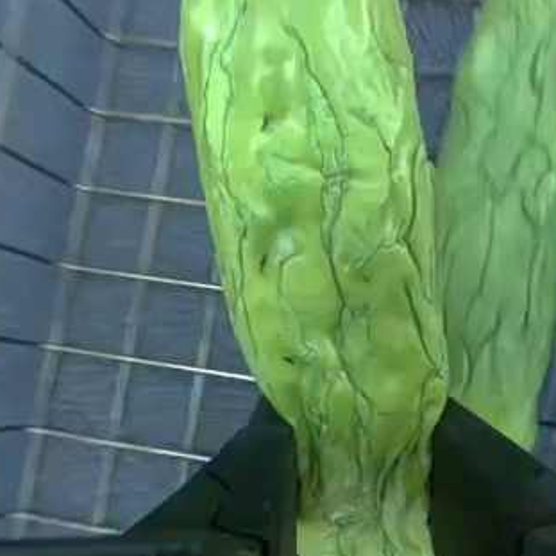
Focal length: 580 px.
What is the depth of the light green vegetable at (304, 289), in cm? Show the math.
Actual size: about 3.2 cm
Edges: (228, 302), (433, 269)
Size in pixels = sqrt((433 - 228)^2 + (302 - 269)^2) = 208 px
Depth = focal length * actual size / size in pixels = 580 * 3.2 / 208 = 8.9 cm
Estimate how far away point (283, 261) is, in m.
0.09
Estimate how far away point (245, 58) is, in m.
0.08
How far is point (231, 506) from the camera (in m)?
0.07
